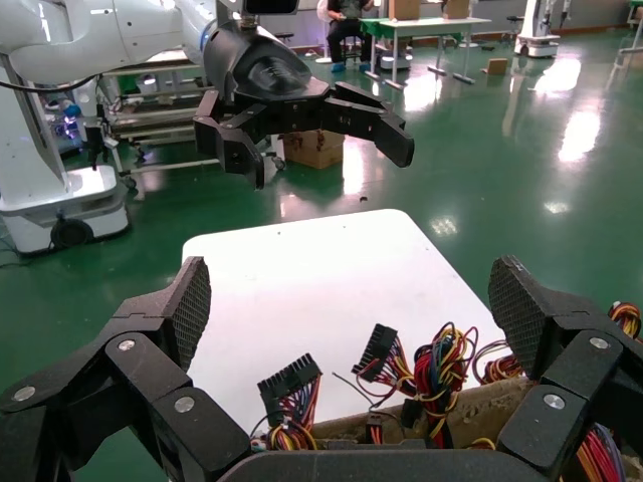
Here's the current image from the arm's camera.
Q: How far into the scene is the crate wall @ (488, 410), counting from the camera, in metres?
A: 0.359
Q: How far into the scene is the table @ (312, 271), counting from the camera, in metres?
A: 0.958
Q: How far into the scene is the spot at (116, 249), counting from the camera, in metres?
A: 2.308
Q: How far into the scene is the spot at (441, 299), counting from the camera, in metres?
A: 0.861
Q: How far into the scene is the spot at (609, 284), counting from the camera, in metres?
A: 2.008
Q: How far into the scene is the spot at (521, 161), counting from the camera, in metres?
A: 3.215
